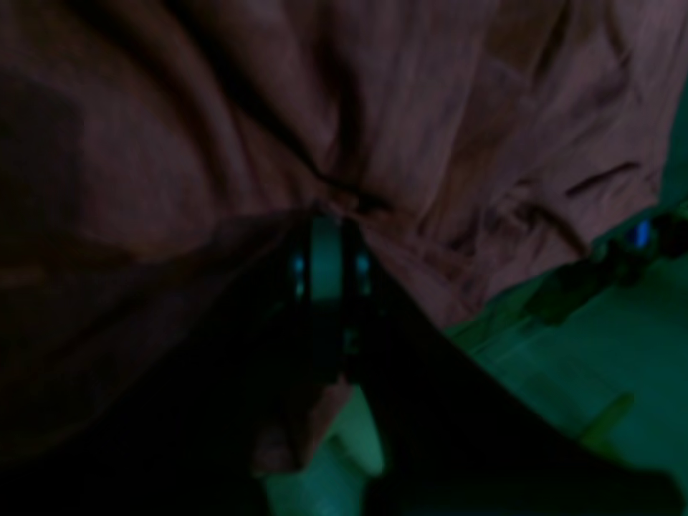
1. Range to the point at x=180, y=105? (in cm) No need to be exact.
8 cm.
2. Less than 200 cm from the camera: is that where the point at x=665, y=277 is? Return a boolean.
False
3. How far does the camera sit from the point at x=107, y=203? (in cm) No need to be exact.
8 cm.
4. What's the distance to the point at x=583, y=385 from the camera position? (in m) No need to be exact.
2.64 m.
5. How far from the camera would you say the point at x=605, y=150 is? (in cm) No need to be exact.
24 cm.
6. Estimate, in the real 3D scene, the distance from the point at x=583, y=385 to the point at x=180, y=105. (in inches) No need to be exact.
124 in.
